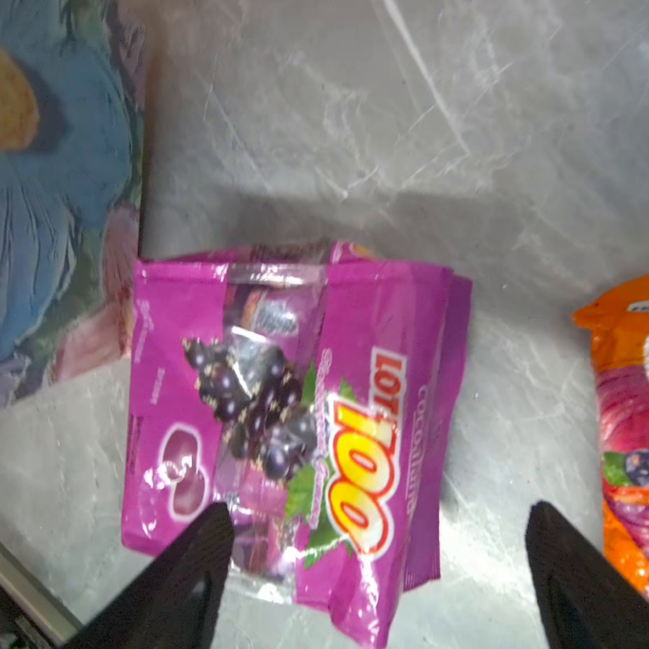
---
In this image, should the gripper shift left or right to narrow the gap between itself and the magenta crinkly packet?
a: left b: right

a

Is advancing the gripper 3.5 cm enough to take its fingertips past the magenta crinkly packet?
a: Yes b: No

b

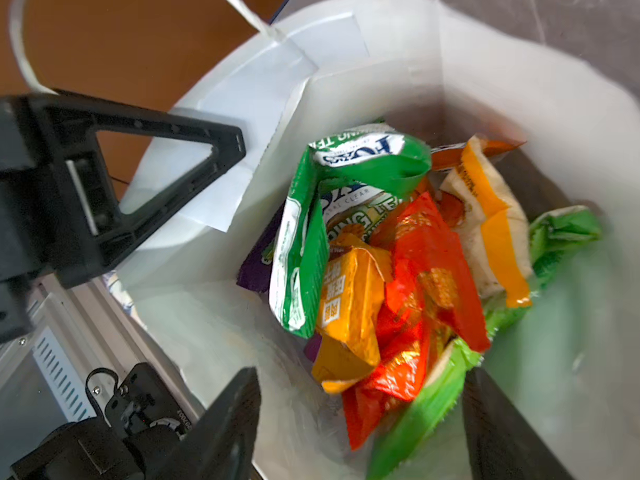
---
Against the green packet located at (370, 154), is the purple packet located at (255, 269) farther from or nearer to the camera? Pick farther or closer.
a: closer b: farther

b

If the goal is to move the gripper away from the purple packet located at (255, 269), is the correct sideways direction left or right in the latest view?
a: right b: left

a

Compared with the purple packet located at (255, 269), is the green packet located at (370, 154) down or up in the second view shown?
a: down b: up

b

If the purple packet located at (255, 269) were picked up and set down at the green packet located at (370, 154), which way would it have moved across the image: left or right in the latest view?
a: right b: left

a

